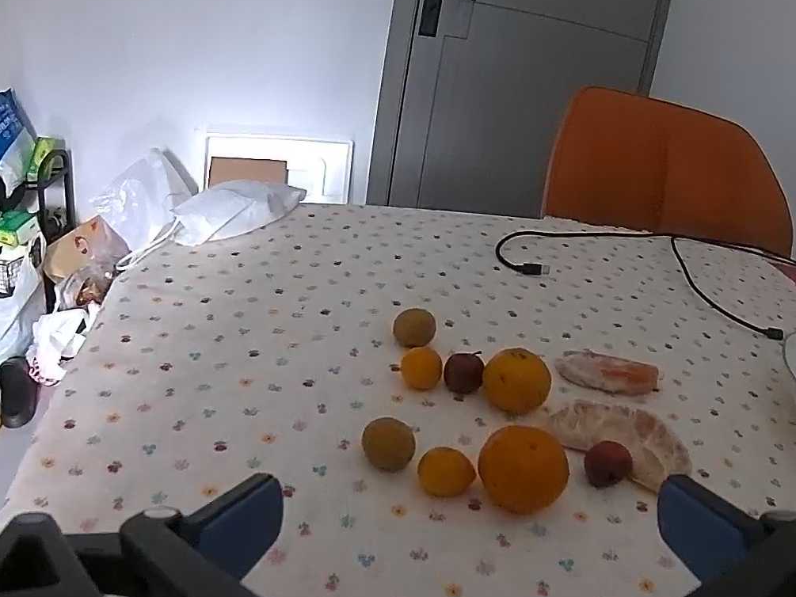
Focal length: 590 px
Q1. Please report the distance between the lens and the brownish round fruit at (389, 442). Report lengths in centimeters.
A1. It's 28.3 centimeters away.

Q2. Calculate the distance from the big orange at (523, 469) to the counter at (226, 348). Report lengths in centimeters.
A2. Just about 20.7 centimeters.

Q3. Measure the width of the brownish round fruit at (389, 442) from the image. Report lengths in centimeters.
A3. The brownish round fruit at (389, 442): about 2.7 centimeters.

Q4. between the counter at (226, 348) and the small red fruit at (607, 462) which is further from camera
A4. The counter, by depth.

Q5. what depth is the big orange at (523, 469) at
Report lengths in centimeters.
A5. It's 26.8 centimeters away.

